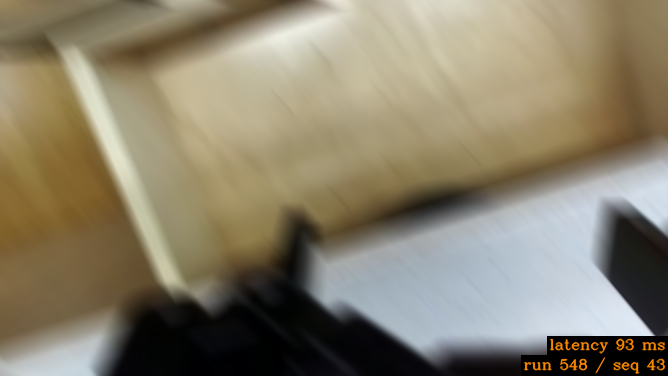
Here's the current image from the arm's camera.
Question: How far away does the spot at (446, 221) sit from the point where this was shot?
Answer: 293 millimeters

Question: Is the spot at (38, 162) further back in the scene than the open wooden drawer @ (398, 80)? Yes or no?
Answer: Yes

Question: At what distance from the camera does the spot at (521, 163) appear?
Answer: 410 millimeters

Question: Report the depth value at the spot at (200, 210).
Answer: 425 millimeters

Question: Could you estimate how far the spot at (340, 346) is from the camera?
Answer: 91 millimeters

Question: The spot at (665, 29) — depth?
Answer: 324 millimeters

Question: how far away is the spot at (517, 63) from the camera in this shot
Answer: 396 millimeters

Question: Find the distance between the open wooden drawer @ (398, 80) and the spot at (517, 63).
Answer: 88 millimeters

